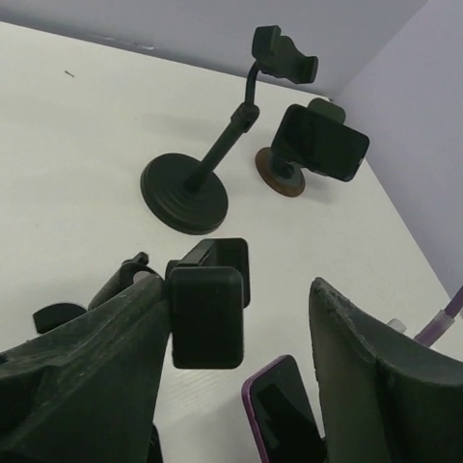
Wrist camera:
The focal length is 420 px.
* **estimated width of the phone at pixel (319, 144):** 7.6 centimeters
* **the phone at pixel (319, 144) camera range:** 58.5 centimeters
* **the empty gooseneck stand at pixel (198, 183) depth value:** 49.1 centimeters
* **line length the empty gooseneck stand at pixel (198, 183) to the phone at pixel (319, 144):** 19.6 centimeters
